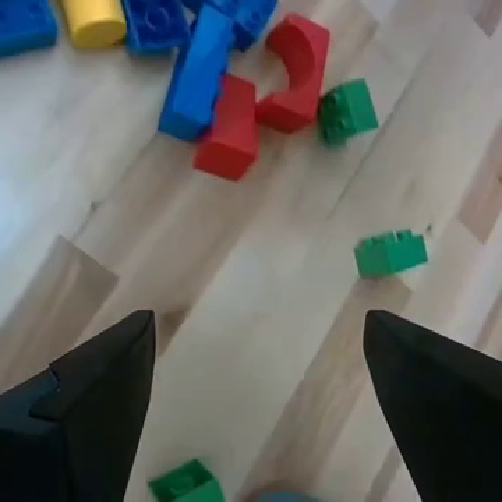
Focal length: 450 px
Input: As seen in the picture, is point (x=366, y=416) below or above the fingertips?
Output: Below.
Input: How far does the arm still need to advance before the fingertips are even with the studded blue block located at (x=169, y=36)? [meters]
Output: Approximately 0.170 meters.
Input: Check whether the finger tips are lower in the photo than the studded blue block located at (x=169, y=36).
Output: Yes.
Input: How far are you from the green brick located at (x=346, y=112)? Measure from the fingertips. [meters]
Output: Approximately 0.211 meters.
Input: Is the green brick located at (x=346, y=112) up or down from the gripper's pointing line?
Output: Up.
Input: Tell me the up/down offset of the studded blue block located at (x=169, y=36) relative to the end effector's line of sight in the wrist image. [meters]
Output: 0.083 meters up.
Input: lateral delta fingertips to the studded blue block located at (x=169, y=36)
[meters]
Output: 0.037 meters to the left.
